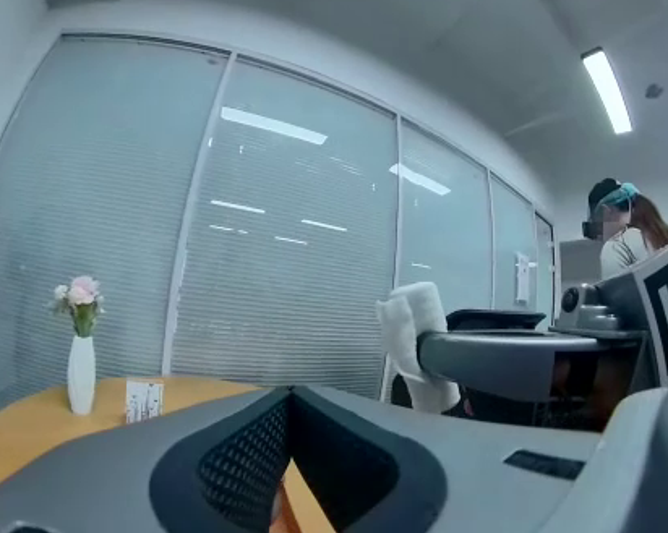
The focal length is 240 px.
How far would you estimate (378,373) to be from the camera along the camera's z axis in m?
1.393

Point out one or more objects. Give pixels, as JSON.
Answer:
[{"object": "box", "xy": [289, 527]}]

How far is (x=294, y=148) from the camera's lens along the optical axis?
4.006 ft

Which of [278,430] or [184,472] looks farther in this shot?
[278,430]

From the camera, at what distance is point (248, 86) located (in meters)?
1.120

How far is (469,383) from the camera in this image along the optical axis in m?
0.126

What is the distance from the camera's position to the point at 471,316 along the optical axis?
63.6 centimetres

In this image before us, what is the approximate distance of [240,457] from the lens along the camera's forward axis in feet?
0.213

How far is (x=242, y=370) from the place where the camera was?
3.323 ft

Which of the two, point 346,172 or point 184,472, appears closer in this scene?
point 184,472

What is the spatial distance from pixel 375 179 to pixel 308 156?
17.66 inches

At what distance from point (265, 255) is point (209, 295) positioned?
1.023 ft

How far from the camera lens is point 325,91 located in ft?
4.475

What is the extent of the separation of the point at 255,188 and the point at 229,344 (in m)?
0.740

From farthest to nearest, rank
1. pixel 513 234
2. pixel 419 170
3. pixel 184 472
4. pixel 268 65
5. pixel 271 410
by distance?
pixel 513 234 > pixel 419 170 > pixel 268 65 > pixel 271 410 > pixel 184 472

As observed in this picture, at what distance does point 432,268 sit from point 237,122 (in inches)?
58.89

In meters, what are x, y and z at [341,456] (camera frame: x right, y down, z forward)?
(0.004, 0.065, 0.072)

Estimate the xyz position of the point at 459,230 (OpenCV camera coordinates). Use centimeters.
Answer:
(99.8, -27.5, 186.6)
